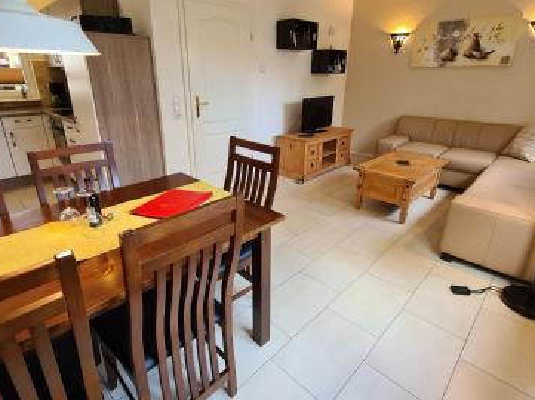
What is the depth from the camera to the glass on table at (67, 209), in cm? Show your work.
Edge pixels: (68, 185), (68, 219)
Real size across the line of sight ≈ 15.3 cm
Size in pixels = 219 - 185 = 34 px
Focal length ≈ 310 px
Depth = focal length × real size / size in pixels = 310 × 15.3 / 34 = 139.5 cm
